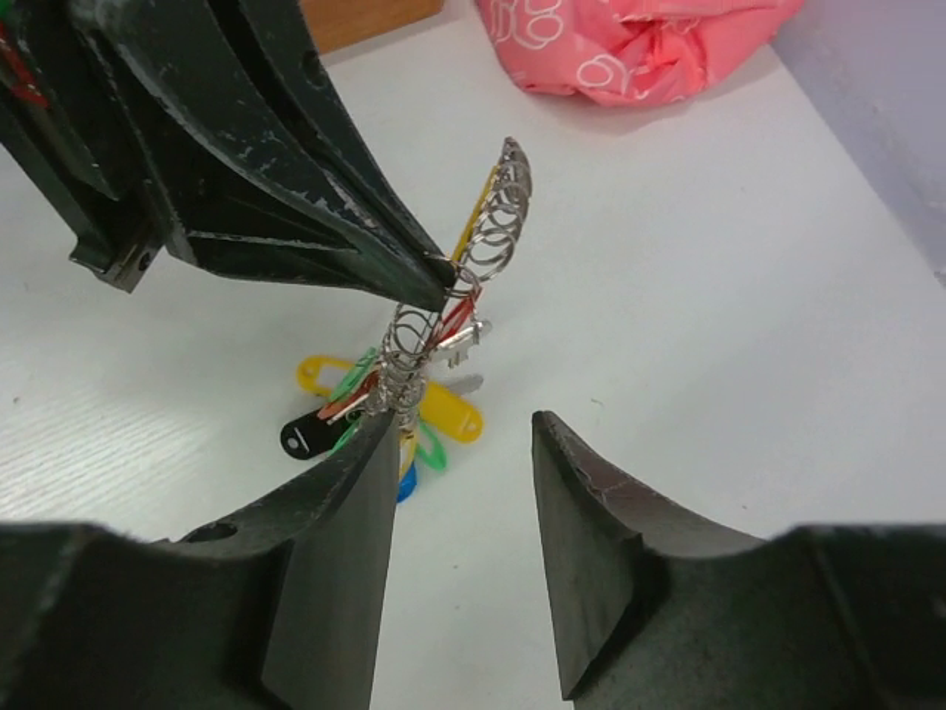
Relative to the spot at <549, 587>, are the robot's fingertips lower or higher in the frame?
In the frame, the robot's fingertips appear higher than the spot at <549, 587>.
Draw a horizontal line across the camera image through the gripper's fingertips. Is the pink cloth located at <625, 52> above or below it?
In the camera image, the pink cloth located at <625, 52> is above the gripper's fingertips.
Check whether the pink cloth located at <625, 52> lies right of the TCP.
Yes
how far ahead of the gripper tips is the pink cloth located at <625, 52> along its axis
0.358 m more.
